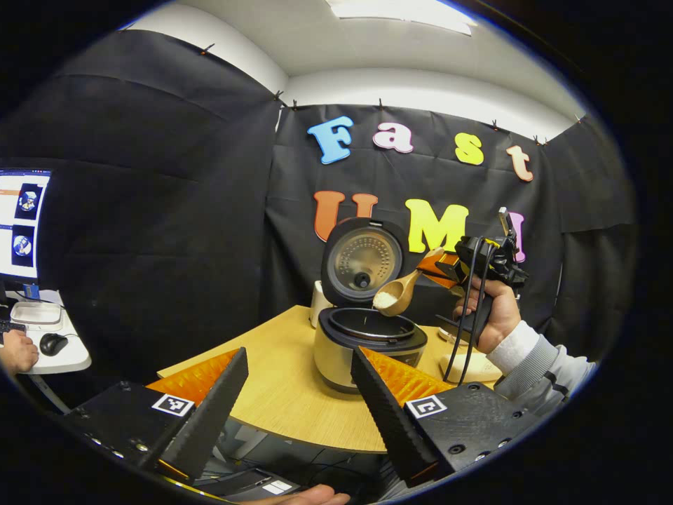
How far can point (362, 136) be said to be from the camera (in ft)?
3.80

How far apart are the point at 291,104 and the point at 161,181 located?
109.2 centimetres

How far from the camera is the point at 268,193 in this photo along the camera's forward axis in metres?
1.16

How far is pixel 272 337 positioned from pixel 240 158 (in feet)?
3.15

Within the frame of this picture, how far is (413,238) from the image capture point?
1.11m

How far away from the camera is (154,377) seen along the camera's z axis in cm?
61.6

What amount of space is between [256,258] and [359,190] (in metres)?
0.69

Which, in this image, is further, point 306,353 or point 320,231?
point 320,231

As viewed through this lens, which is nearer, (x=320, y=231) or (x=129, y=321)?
(x=129, y=321)

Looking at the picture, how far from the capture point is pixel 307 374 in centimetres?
47.0

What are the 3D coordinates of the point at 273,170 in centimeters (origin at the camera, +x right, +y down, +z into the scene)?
(-34.9, -54.0, 116.8)

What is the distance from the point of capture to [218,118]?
788mm

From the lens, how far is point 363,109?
45.41 inches

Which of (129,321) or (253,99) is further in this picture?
(253,99)

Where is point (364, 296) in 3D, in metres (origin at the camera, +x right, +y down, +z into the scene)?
(0.080, 0.136, 0.601)

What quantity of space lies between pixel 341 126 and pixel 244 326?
1.45 metres

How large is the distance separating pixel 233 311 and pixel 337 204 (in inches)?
33.28

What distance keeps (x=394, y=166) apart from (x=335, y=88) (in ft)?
2.96

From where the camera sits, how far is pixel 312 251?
116.3 centimetres

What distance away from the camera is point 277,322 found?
2.587 ft

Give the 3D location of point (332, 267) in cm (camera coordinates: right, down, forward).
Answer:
(-1.0, 4.5, 58.6)
